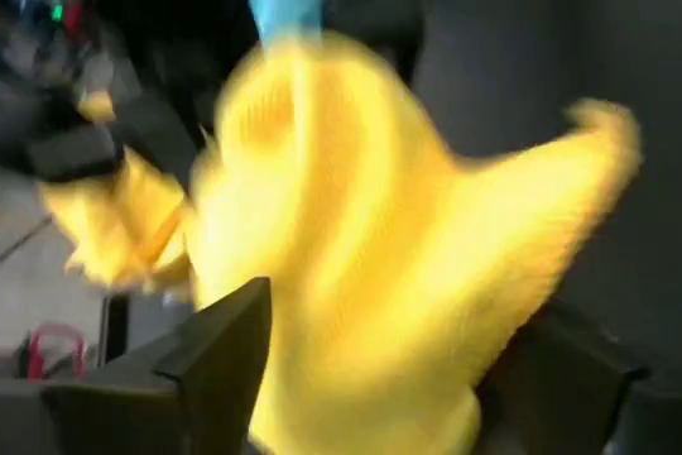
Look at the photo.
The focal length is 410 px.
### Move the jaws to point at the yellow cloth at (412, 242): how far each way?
The alignment correction needed for the yellow cloth at (412, 242) in the gripper's own frame is 0.9 cm to the right and 1.7 cm up.

